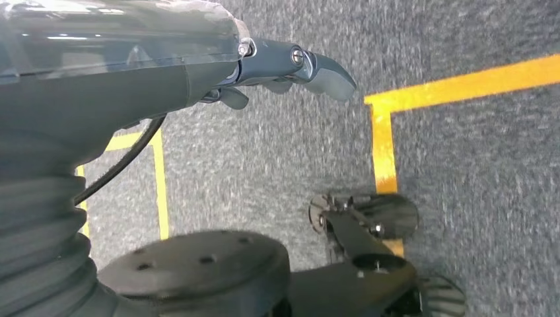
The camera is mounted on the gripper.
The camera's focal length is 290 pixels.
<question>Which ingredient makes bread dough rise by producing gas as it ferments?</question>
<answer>Yeast</answer>
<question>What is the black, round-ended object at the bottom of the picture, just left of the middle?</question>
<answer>Part of a black wheeled base</answer>
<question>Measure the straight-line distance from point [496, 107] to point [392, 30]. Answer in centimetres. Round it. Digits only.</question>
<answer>11</answer>
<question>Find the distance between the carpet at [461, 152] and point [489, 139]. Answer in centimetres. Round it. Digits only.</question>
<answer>2</answer>
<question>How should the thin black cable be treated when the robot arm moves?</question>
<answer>Keep it slack and avoid snagging it</answer>
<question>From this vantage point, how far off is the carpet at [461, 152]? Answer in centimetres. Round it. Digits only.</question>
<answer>24</answer>
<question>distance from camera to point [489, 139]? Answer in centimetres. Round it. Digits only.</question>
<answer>23</answer>
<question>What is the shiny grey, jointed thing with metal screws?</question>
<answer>It is a robotic finger on a mechanical hand.</answer>
